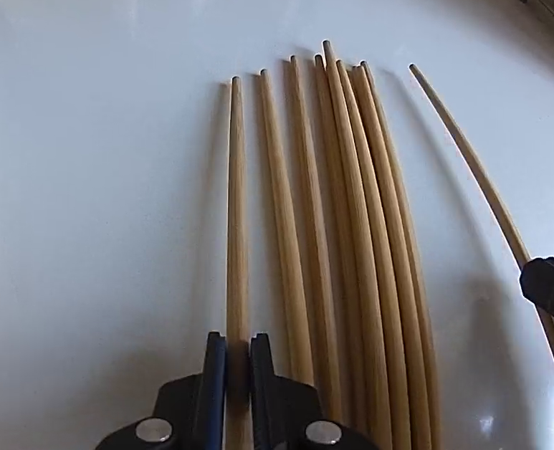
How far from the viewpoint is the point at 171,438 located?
0.240 ft

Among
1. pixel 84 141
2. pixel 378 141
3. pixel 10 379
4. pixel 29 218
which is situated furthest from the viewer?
pixel 378 141

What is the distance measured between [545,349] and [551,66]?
1.055ft

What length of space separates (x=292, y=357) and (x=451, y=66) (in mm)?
247

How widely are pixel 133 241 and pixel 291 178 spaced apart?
0.237 feet

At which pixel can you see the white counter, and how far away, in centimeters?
[66, 127], 17.5 centimeters

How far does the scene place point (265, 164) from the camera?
0.189m

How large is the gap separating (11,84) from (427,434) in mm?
238

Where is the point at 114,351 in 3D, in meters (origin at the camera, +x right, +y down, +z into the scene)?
(-0.052, 0.041, 0.131)

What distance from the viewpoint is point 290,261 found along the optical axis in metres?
0.161

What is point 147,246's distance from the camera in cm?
15.4

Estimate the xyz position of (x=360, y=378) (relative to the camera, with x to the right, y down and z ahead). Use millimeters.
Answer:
(29, 52, 141)

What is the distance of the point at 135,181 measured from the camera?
0.552ft

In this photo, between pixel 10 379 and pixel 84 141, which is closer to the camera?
pixel 10 379

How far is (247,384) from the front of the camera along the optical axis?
12.1 cm

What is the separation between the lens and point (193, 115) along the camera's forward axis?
0.642 ft

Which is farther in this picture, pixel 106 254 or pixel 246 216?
pixel 246 216

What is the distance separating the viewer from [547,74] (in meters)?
0.343
